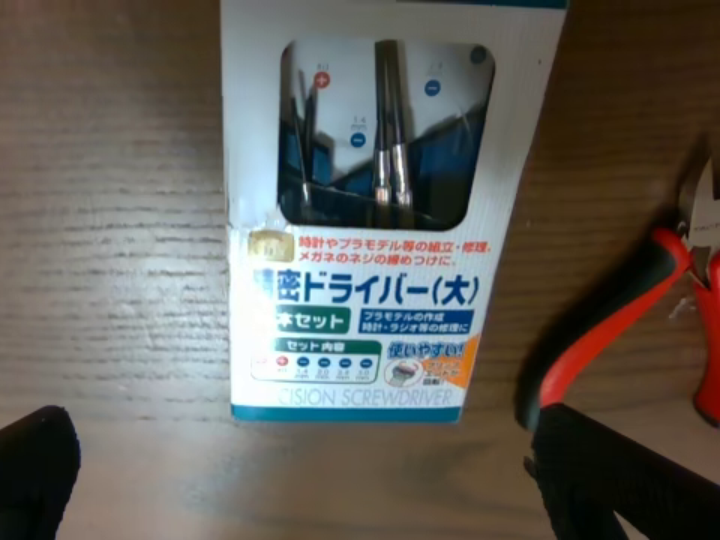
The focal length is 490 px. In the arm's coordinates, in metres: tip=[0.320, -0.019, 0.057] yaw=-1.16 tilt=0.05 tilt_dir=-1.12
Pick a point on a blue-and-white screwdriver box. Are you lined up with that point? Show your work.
Blue-and-white screwdriver box: pixel (378, 270)
Where the gripper would land: (287, 318)
Error right in the picture ≈ 0.024 m
Error up in the picture ≈ 0.016 m
Picture right, in the arm's axes = (cos(yaw), sin(yaw)) = (cos(-1.16), sin(-1.16)) = (0.399, -0.917)
Picture up, in the arm's axes = (-sin(yaw), cos(yaw)) = (0.917, 0.399)
Move = error right × picture right + error up × picture up = 0.024 × (0.399, -0.917) + 0.016 × (0.917, 0.399) = (0.024, -0.016) m
Goal = tip + move = (0.320, -0.019) + (0.024, -0.016) = (0.344, -0.035) m
Distance to move = √(0.024² + (-0.016)²) = 0.029 m
Lined up (within 0.02 m)? 0.029 ≥ 0.02, so no
